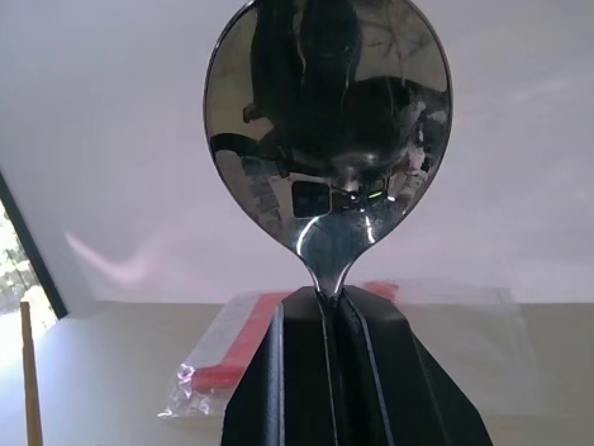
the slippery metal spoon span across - 5.0 cm
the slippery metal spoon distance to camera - 9.7 cm
